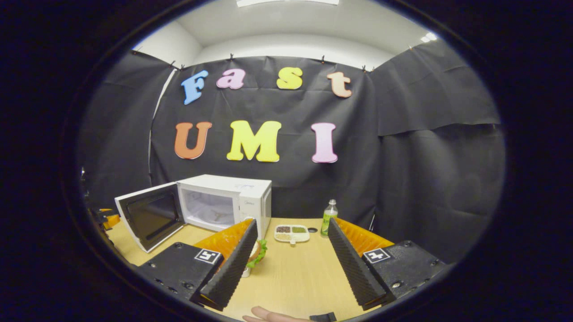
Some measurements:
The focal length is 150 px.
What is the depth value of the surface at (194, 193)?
651 millimetres or so.
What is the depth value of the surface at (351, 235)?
99 millimetres or so.
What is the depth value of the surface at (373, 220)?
852 millimetres or so.
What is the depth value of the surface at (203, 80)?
795 millimetres or so.
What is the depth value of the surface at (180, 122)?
774 millimetres or so.
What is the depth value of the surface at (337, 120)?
902 millimetres or so.
